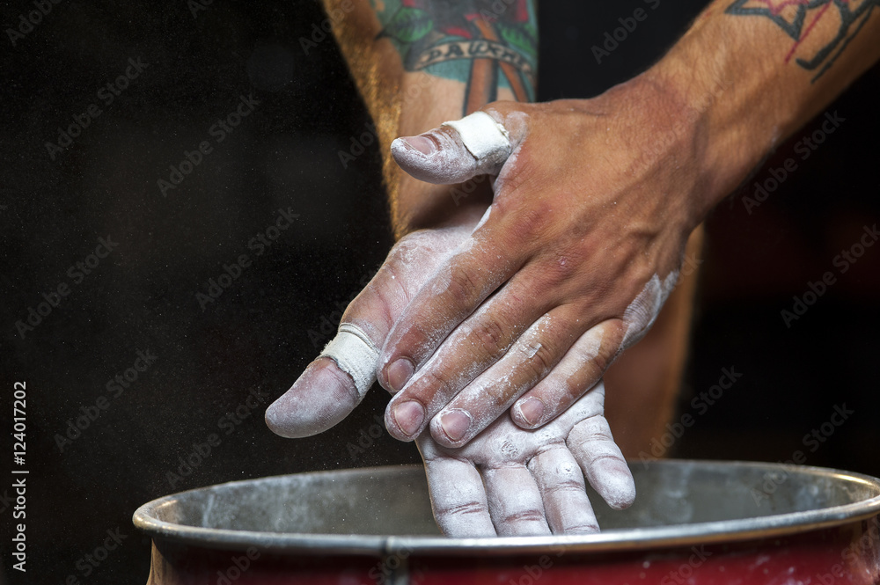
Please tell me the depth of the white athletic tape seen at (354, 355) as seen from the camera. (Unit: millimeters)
426
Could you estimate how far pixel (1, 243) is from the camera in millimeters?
563
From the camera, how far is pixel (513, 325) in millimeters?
435
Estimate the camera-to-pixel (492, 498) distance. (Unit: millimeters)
426
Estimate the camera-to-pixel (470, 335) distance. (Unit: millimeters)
426
